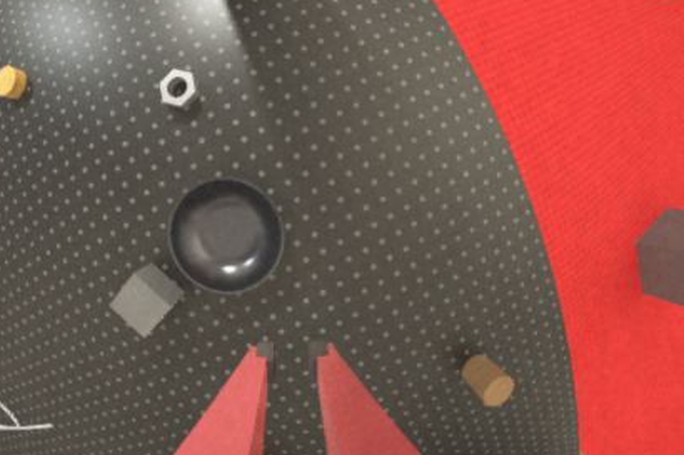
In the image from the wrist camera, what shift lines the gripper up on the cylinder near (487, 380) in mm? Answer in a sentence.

For the TCP to aim directly at the cylinder near (487, 380), the required in-plane correction is 237 mm to the right and 167 mm down.

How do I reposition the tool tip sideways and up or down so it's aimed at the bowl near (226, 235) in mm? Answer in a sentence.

To aim the arm at the bowl near (226, 235), jog it 71 mm to the left and 11 mm up.

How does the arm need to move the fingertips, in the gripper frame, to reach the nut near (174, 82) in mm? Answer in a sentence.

The move that takes the tool tip to the nut near (174, 82), in its own frame, is 133 mm to the left, 186 mm up and 267 mm forward.

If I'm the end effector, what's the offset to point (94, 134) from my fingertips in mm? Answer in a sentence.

The arm brings its fingertips to point (94, 134) by translating the gripper 241 mm to the left, 132 mm up and 277 mm forward.

